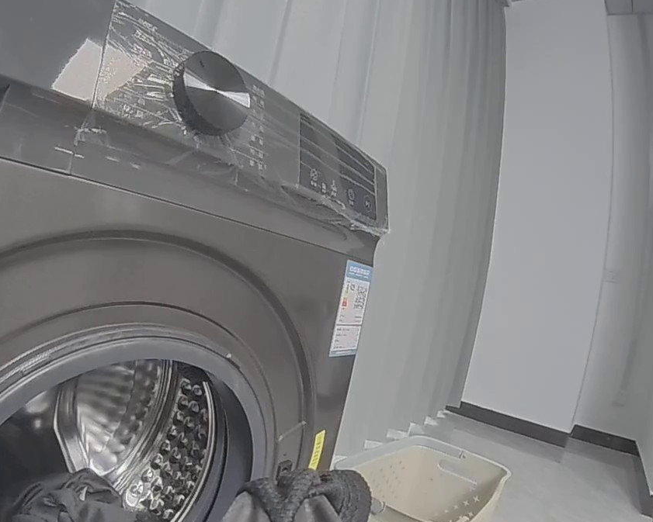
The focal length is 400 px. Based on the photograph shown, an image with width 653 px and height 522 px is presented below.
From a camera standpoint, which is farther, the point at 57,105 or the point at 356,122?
the point at 356,122

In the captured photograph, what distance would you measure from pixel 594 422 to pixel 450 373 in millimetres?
990

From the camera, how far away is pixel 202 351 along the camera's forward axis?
303mm

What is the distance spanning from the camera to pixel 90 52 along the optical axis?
7.66 inches

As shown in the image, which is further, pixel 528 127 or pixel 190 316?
pixel 528 127

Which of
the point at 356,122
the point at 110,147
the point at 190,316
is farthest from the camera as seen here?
the point at 356,122

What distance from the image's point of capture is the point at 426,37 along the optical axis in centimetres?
161.4

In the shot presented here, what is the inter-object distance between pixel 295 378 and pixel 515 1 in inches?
130.32

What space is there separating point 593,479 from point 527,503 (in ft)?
1.926

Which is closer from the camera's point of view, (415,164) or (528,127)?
(415,164)

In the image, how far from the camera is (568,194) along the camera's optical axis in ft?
7.490

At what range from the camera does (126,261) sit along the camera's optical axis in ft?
0.807

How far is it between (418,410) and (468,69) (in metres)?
1.799

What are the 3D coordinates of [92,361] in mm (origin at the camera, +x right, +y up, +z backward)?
(-149, -65, -227)

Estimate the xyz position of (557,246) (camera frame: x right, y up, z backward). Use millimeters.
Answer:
(1390, 95, -2284)

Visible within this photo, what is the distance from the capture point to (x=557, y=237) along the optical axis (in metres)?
2.291

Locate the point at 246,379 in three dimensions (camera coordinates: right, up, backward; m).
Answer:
(-0.072, -0.109, -0.353)

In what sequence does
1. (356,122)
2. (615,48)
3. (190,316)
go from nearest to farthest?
(190,316) → (356,122) → (615,48)

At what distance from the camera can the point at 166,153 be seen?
0.812 feet

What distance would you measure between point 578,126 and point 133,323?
2805mm

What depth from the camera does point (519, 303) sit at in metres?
2.357

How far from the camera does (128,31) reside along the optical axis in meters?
0.217

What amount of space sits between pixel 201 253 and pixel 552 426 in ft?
8.295
